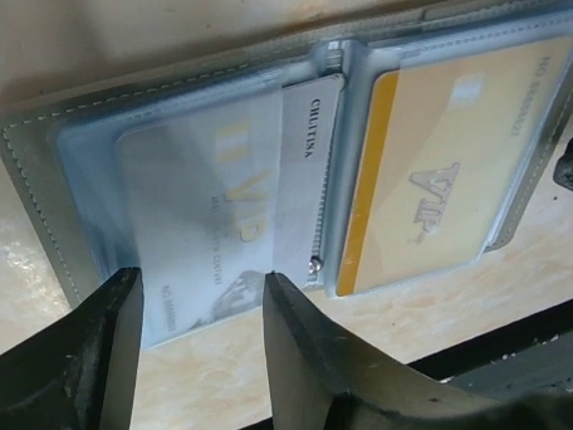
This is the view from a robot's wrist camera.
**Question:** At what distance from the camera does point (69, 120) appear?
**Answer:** 11.2 centimeters

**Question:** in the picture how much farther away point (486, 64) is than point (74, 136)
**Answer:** 3.1 centimeters

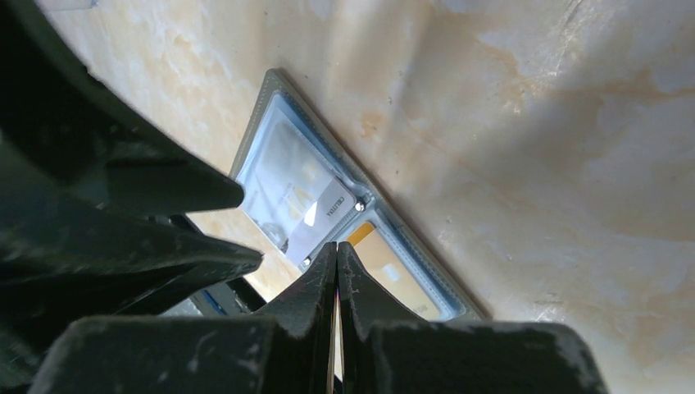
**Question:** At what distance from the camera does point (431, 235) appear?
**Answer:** 15.6 centimeters

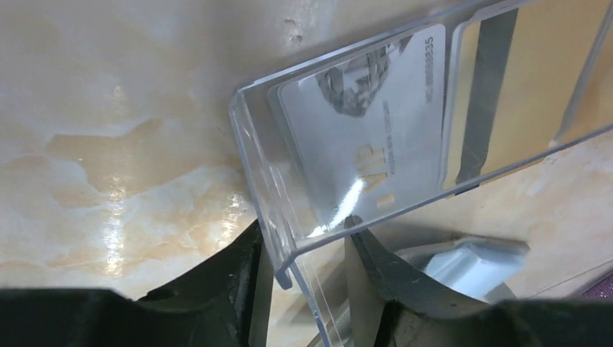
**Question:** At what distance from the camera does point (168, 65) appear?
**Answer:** 10.2 centimeters

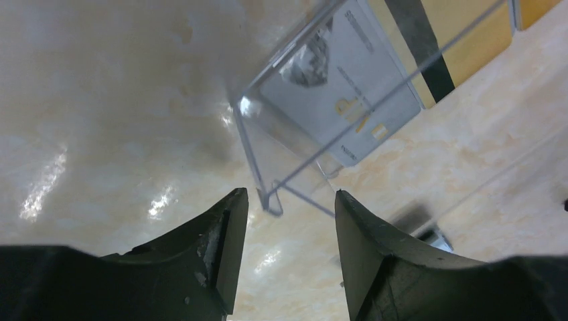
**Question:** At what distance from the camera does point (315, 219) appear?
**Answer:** 22.4 centimeters

